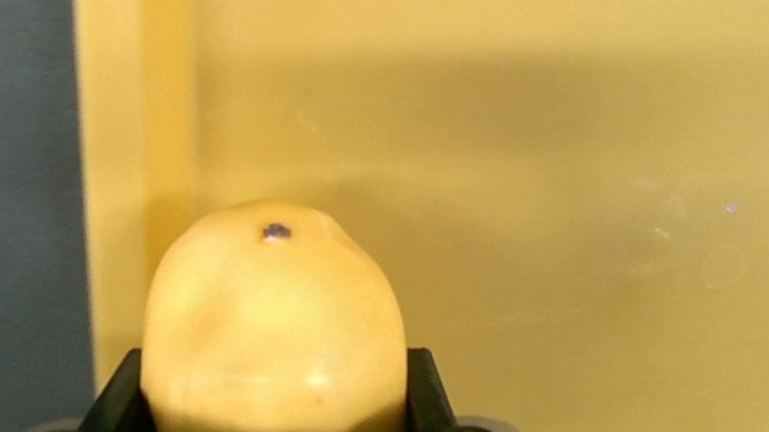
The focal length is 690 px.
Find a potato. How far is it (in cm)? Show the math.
Position in the image: (272, 394)
Endpoints: (142, 381), (407, 388)
Apparent span = sqrt((407 - 142)^2 + (388 - 381)^2) = 265 px
Physical span ≈ 5.4 cm
Distance = focal length * physical span / apparent span = 690 * 5.4 / 265 = 14.1 cm
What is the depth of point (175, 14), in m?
0.172
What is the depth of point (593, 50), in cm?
20.0
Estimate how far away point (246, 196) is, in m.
0.196
